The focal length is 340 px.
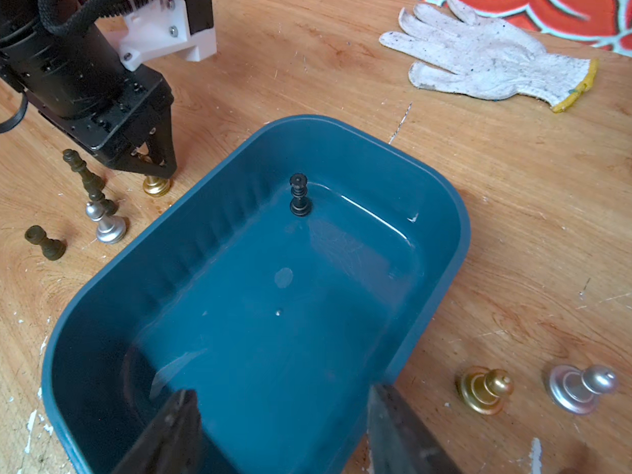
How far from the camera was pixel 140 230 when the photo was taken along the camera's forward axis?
11.68 inches

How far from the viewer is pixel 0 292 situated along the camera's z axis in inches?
10.55

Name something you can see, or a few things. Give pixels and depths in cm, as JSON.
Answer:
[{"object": "storage box", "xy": [449, 230], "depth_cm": 23.2}]

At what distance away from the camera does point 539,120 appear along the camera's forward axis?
35.1 cm

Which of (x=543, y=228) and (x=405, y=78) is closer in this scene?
(x=543, y=228)

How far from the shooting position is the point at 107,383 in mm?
216

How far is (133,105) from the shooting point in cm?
21.5

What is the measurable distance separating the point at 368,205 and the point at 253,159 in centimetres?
10.3

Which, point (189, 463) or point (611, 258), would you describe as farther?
point (611, 258)

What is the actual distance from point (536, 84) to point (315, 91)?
22.5 centimetres

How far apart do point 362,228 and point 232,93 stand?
0.745 feet

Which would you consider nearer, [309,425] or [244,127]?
[309,425]

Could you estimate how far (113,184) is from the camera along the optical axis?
32.3 centimetres

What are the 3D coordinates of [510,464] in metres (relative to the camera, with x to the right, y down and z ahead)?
(0.109, 0.119, 0.216)

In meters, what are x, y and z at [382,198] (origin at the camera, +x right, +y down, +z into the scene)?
(0.052, -0.030, 0.280)

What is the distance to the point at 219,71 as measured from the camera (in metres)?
0.411

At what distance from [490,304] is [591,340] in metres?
0.061

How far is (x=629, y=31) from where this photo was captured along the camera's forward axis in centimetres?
40.8
